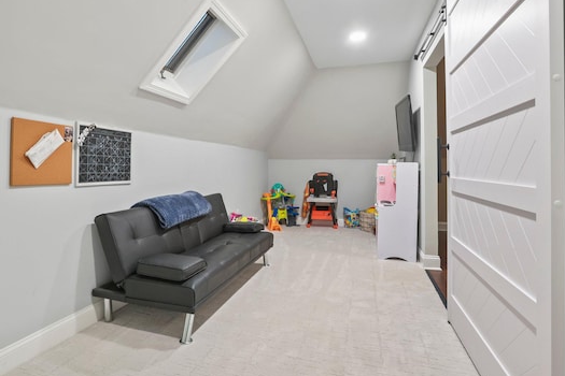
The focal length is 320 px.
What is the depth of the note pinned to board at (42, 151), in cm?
202.5
